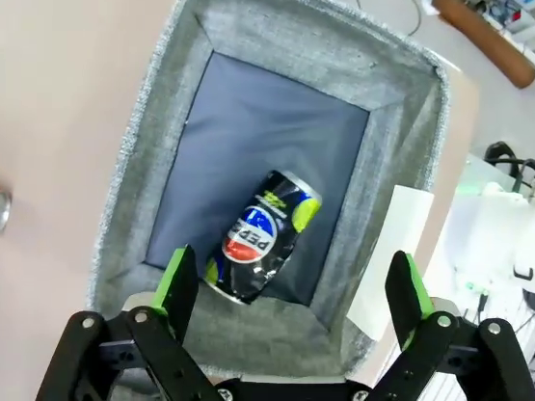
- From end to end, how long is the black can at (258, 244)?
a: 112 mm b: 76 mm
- a
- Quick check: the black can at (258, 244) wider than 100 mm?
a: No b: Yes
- a
